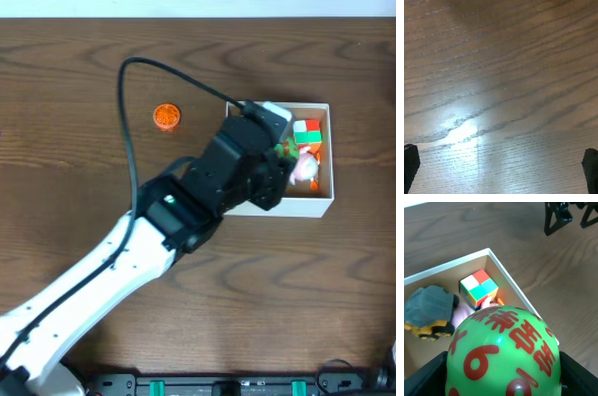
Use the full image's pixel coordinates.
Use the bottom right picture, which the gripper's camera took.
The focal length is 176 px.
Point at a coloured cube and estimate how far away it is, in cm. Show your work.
Position in the image: (478, 288)
Opposite edges: (465, 295), (492, 280)
Size in the image = √((492 − 465)² + (295 − 280)²) = 31 px
Real size ≈ 5.5 cm
Distance = focal length × real size ÷ size in the image = 176 × 5.5 ÷ 31 = 31.2 cm
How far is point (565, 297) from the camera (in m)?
0.400
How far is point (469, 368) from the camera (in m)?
0.071
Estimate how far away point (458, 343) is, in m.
0.081
